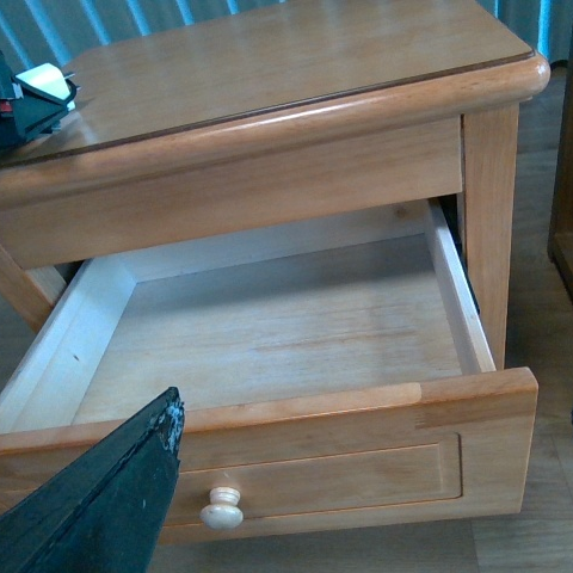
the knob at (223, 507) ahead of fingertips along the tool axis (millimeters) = 98
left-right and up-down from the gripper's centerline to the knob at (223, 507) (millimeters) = left by 69 and down by 175
